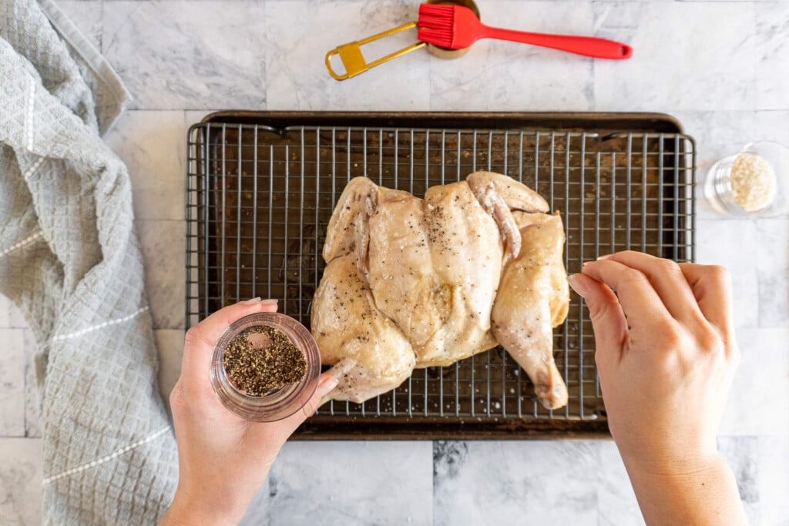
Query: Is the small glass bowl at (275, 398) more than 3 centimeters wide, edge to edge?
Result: Yes
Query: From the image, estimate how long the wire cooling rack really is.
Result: 41.5 centimeters
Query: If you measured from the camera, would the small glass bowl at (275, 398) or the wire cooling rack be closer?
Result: The small glass bowl
